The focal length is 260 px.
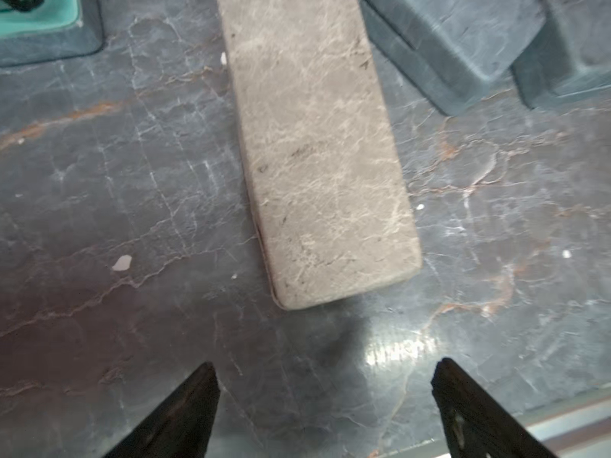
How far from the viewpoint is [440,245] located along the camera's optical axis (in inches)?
5.71

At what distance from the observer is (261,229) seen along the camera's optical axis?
110 millimetres

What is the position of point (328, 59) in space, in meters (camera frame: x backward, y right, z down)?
(-0.118, 0.011, -0.074)

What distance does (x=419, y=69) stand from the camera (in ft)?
0.483

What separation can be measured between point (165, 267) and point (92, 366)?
5.0cm

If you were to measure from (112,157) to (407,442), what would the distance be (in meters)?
0.205

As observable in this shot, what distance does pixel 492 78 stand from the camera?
12.5cm

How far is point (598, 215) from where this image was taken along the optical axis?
0.154 meters

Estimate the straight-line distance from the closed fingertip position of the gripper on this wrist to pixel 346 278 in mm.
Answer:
34

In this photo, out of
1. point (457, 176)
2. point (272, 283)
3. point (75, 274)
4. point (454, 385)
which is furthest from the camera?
point (457, 176)

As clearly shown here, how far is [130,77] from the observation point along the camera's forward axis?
144 millimetres

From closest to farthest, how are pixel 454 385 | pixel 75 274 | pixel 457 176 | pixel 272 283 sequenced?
pixel 454 385 < pixel 272 283 < pixel 75 274 < pixel 457 176

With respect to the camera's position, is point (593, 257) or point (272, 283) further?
point (593, 257)

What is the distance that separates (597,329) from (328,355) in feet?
0.557

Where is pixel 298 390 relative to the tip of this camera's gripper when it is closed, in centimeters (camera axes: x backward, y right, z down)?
(-3.6, -1.2, 2.6)

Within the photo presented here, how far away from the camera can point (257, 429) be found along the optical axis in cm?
12.8

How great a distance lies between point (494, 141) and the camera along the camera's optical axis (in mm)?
156

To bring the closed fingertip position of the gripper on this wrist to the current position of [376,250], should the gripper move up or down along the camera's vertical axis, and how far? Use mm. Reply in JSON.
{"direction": "up", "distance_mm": 41}

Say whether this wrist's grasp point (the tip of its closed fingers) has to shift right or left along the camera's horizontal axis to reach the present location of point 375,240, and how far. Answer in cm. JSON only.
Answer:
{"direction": "right", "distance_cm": 2.3}

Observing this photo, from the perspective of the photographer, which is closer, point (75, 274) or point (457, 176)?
point (75, 274)

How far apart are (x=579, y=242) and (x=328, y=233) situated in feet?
0.563

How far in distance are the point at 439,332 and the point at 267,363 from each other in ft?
0.310

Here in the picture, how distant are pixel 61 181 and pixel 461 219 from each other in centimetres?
21.4

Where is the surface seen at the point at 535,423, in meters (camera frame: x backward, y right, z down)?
(-0.136, 0.131, 0.104)

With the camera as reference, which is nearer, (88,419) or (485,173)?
(88,419)

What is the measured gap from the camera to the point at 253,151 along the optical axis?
0.112 meters

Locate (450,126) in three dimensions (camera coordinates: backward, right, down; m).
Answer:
(-0.156, 0.093, -0.061)
